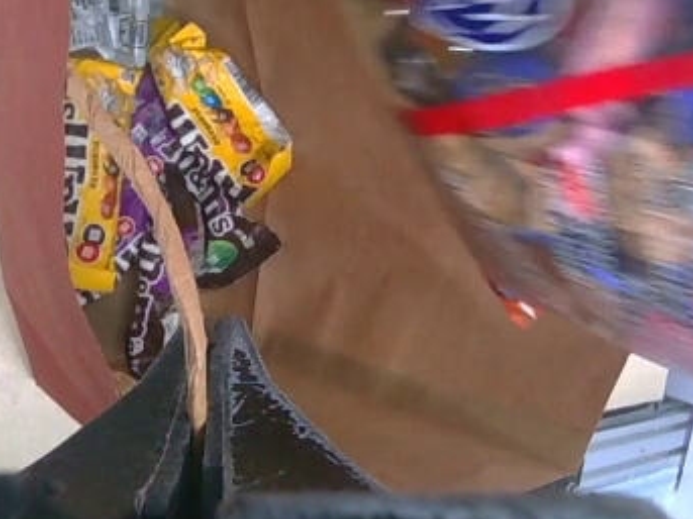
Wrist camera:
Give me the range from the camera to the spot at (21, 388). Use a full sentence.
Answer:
Measured from the camera, the spot at (21, 388) is 436 millimeters away.
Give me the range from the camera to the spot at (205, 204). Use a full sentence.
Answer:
Measured from the camera, the spot at (205, 204) is 435 millimeters away.
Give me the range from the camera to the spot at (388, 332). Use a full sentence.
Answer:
Measured from the camera, the spot at (388, 332) is 403 millimeters away.
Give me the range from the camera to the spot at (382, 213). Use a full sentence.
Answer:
Measured from the camera, the spot at (382, 213) is 408 millimeters away.
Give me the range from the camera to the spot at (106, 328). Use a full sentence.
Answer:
Measured from the camera, the spot at (106, 328) is 430 millimeters away.
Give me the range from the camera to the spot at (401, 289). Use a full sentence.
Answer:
Measured from the camera, the spot at (401, 289) is 406 millimeters away.
